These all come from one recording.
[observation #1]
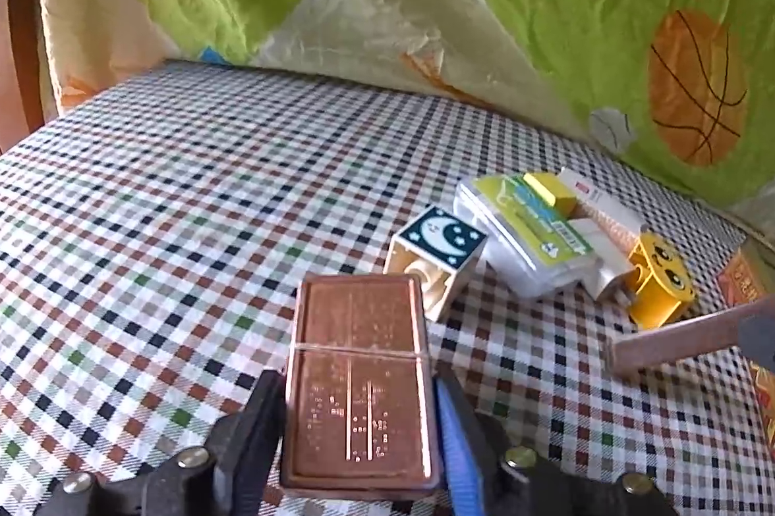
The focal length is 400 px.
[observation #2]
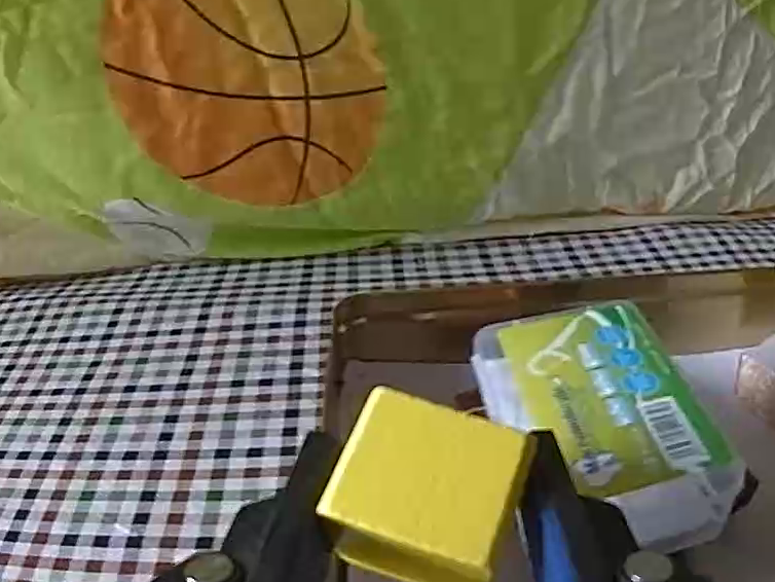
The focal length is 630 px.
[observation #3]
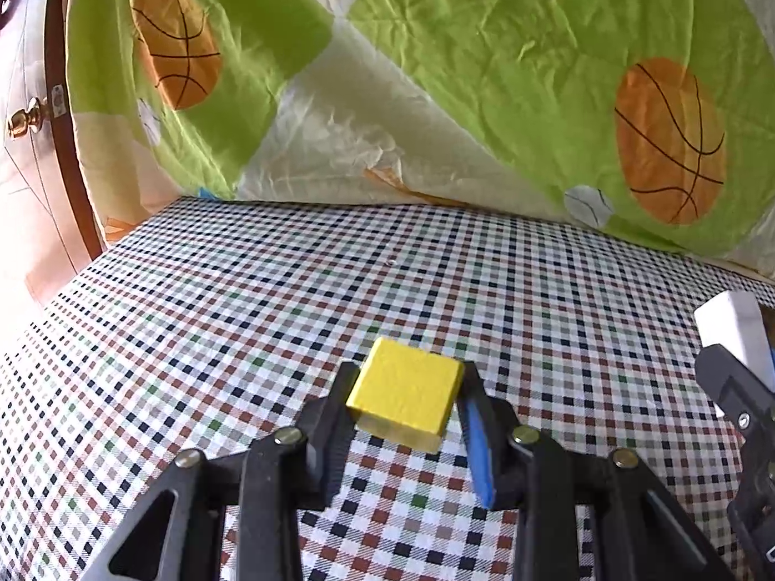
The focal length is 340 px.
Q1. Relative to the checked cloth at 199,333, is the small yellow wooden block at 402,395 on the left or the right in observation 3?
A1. right

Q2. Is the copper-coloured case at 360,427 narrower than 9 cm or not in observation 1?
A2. Yep

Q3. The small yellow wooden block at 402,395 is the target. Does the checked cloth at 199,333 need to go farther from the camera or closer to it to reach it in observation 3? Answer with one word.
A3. closer

